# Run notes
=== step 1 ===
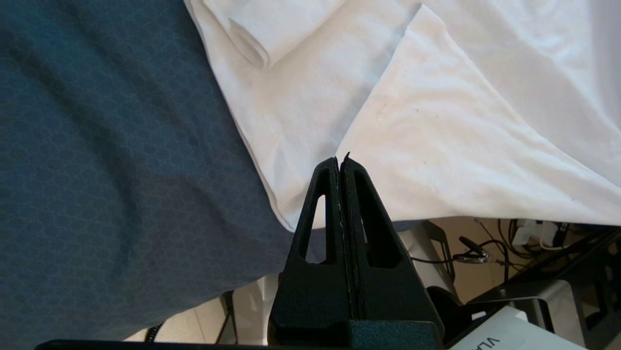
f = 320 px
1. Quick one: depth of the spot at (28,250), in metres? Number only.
0.169
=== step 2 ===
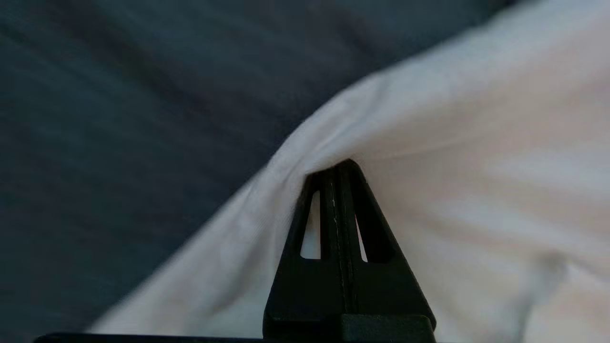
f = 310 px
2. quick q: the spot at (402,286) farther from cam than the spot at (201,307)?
No.
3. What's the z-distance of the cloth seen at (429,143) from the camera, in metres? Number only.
0.126
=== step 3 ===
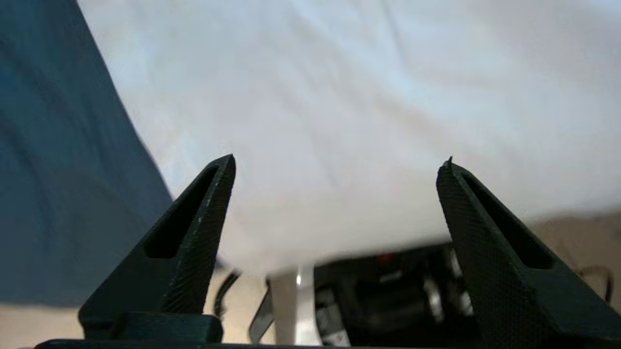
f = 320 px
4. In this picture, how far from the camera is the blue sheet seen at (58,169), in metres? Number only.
0.204
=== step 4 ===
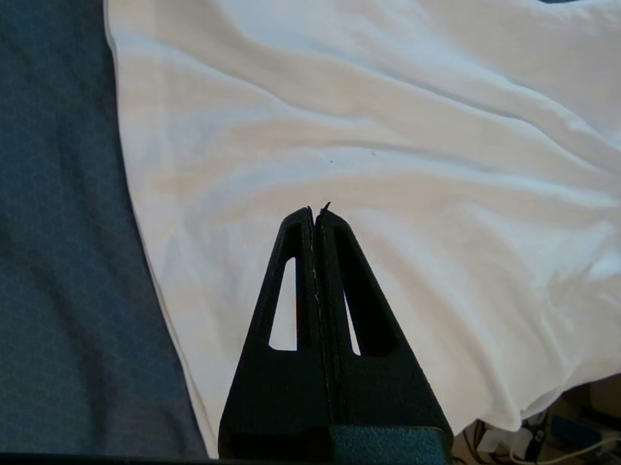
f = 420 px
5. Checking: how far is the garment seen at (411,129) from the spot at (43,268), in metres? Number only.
0.281
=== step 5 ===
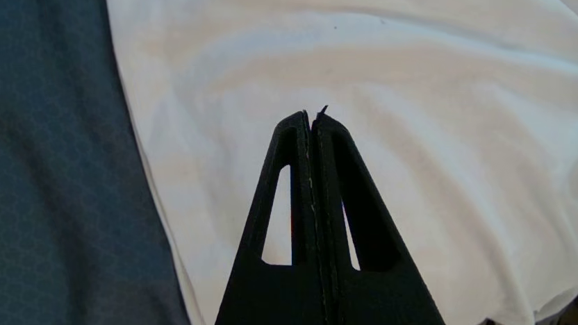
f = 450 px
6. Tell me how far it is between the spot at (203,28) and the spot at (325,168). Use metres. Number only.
0.171
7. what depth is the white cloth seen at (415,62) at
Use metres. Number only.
0.332
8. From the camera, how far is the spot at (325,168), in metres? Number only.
0.103
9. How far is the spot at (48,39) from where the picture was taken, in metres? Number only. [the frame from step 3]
0.194
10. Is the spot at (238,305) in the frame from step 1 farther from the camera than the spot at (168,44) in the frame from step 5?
Yes.
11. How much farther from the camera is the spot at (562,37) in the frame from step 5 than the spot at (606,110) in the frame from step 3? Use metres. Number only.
0.220
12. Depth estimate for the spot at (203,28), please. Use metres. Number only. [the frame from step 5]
0.246
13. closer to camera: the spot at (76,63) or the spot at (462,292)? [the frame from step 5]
spot at (76,63)
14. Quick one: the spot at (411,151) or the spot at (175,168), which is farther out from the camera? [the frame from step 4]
spot at (411,151)
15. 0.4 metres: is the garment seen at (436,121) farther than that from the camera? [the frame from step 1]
No.
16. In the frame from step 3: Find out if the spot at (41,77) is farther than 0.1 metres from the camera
Yes.
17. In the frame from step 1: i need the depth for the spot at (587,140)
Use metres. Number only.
0.345
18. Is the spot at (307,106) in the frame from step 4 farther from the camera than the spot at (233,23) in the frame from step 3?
Yes.
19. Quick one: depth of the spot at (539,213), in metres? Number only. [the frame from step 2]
0.132
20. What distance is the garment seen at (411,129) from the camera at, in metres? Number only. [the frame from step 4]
0.349
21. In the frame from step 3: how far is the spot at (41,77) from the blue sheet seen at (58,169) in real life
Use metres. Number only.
0.058
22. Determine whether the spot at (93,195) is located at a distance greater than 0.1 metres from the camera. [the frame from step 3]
Yes.
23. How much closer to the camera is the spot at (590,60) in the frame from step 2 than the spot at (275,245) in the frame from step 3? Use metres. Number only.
0.103
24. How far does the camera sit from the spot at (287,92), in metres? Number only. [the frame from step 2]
0.128
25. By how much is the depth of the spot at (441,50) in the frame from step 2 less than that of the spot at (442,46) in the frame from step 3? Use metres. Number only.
0.074
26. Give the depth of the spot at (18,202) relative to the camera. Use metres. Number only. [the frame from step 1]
0.165
